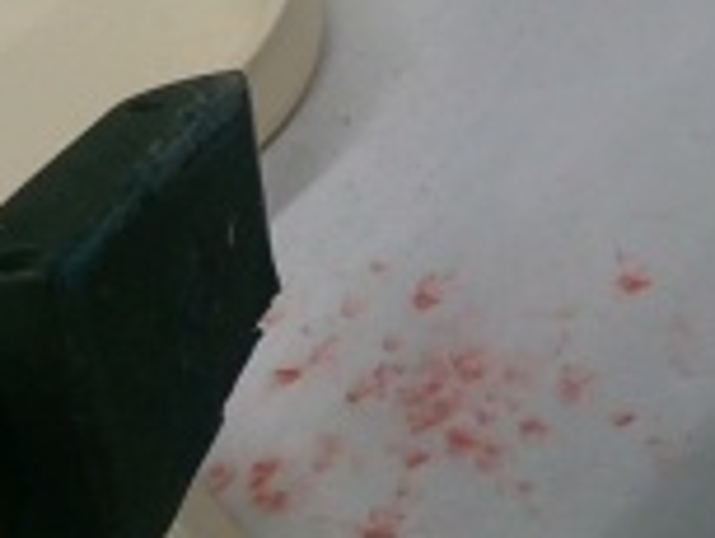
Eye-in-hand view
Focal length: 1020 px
What's the z-distance of point (25, 301) from the camera?

Depth: 3.0 in.

Guess how far point (338, 371) is from the lens.

6.3 in or so.

Estimate the real-world distance between point (198, 264) and point (189, 44).

The distance is about 4.8 in.

Determine the distance from point (338, 371) to point (128, 362).

Roughly 3.2 in.

